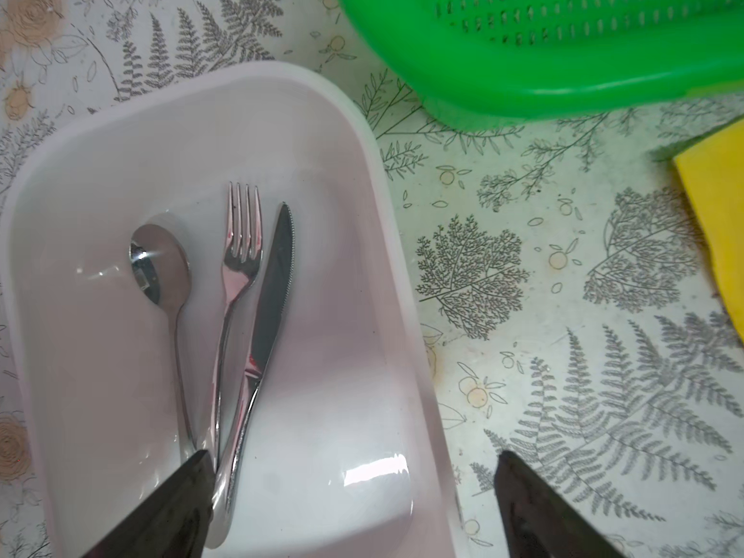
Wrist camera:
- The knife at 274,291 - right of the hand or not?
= No.
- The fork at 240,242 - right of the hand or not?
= No.
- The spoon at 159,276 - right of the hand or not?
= No.
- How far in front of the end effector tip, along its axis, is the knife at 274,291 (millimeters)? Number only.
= 100
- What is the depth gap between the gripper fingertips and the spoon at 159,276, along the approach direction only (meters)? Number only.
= 0.109
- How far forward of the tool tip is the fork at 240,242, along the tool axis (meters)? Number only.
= 0.116
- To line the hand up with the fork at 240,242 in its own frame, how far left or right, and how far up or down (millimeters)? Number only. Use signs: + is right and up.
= (-64, 24)
